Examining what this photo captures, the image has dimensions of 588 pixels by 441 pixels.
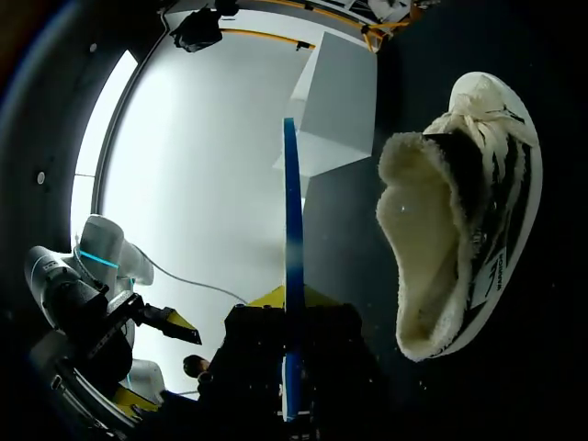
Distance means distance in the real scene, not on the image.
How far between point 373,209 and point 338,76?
0.867 feet

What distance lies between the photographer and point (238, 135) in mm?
1403

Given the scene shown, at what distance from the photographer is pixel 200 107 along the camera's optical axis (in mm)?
1307

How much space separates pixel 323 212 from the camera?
506mm

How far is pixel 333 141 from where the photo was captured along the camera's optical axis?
0.311 meters

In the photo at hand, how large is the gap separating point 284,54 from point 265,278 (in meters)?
2.068

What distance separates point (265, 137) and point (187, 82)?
0.969 m

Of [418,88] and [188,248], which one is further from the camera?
[188,248]

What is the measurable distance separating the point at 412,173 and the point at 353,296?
258mm

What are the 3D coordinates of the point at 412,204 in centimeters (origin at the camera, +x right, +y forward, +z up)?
(8.0, 11.7, 0.9)

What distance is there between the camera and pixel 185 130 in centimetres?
131.0

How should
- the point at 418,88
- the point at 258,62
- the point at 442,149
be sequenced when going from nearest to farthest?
1. the point at 442,149
2. the point at 418,88
3. the point at 258,62

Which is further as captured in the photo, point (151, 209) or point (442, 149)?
point (151, 209)

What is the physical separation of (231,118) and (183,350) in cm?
217.7

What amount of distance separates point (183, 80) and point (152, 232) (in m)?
1.423

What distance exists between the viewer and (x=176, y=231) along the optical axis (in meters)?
1.398

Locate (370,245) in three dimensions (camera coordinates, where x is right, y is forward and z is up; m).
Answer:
(0.118, 0.286, -0.043)

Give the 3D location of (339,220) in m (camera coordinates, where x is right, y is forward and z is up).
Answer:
(0.095, 0.413, -0.004)

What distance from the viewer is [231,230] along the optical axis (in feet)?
4.898

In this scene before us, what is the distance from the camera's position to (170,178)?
1338mm

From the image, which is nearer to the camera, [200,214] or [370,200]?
[370,200]

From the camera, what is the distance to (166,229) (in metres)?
1.378

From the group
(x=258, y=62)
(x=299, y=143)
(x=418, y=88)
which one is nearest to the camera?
(x=418, y=88)
